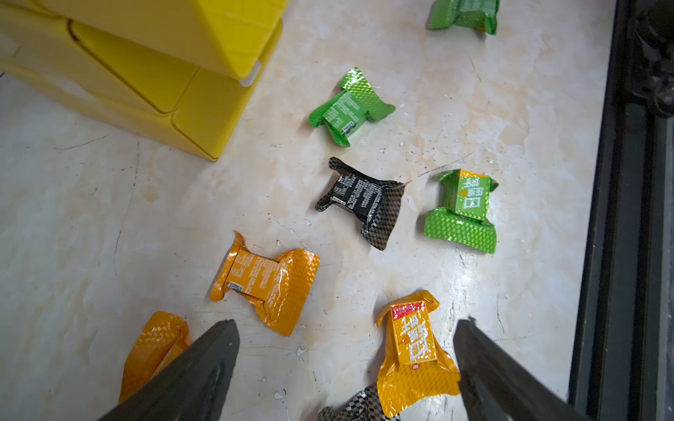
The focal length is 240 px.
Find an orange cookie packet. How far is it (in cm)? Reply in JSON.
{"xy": [275, 282], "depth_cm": 20.9}
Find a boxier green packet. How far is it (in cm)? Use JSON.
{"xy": [356, 106], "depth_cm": 25.2}
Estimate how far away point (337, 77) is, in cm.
28.4
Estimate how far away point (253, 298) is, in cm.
20.5
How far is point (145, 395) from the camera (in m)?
0.06
